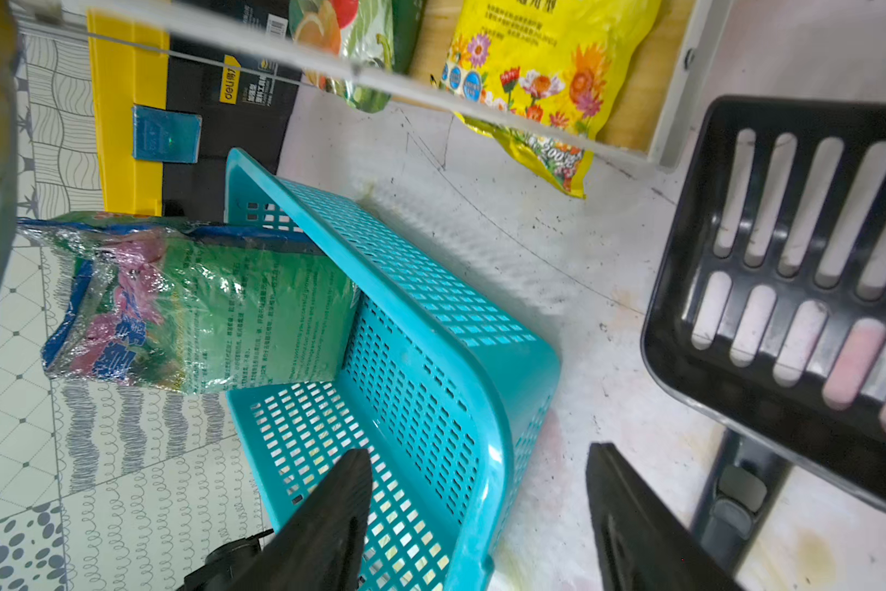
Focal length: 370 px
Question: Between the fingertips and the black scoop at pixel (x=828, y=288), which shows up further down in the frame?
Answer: the fingertips

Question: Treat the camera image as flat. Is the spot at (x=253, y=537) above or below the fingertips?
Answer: below

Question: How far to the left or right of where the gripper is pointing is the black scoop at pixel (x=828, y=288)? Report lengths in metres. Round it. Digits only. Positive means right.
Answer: 0.13

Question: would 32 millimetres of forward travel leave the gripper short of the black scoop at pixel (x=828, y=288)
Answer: yes

